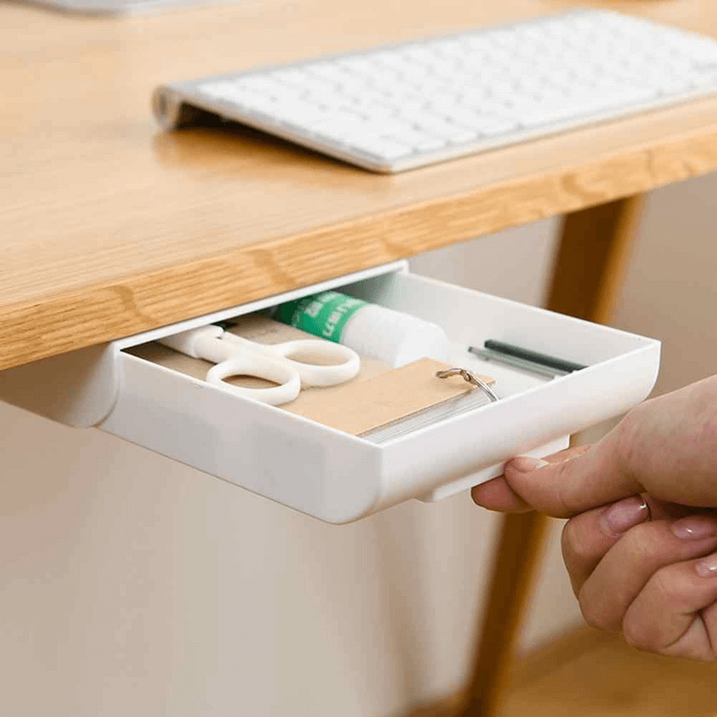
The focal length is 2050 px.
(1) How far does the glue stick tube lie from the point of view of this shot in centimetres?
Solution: Approximately 86.7 cm.
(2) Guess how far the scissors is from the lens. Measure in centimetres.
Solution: Approximately 82.0 cm.
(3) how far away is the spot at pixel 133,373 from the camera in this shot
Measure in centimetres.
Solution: Approximately 79.6 cm.
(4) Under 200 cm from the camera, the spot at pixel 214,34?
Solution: Yes.
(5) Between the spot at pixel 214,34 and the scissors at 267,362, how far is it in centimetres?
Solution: Approximately 41.9 cm.
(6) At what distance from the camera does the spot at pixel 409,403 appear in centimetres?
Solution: Approximately 80.4 cm.
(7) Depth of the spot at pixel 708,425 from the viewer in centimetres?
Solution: Approximately 80.1 cm.
